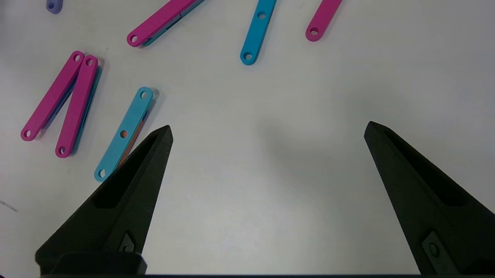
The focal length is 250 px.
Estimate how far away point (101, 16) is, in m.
0.328
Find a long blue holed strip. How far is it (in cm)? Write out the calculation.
Pixel: (134, 118)
Edge pixels: (101, 181), (150, 89)
Size in pixels = √((150 − 101)² + (181 − 89)²) = 104 px
True size ≈ 11.7 cm
Distance from the camera = focal length × true size / size in pixels = 250 × 11.7 / 104 = 28.1 cm
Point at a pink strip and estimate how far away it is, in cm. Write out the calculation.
Pixel: (47, 106)
Edge pixels: (24, 140), (82, 52)
Size in pixels = √((82 − 24)² + (140 − 52)²) = 105 px
True size ≈ 12.9 cm
Distance from the camera = focal length × true size / size in pixels = 250 × 12.9 / 105 = 30.7 cm
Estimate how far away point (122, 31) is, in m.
0.319
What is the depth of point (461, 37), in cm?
24.8
